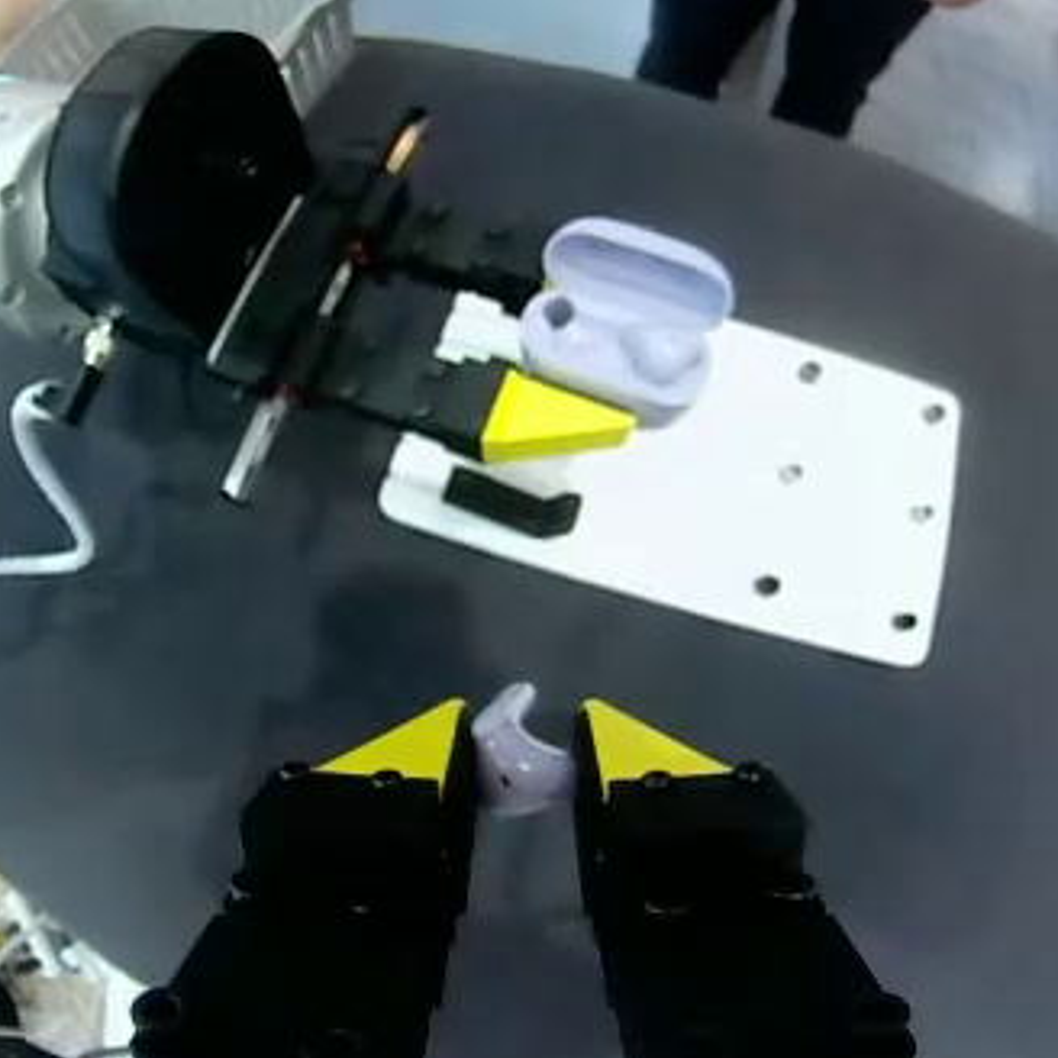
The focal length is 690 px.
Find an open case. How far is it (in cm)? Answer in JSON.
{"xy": [627, 308], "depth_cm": 17.1}
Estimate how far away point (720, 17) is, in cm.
71.6
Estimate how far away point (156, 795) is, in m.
0.30
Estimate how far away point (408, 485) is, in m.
0.34
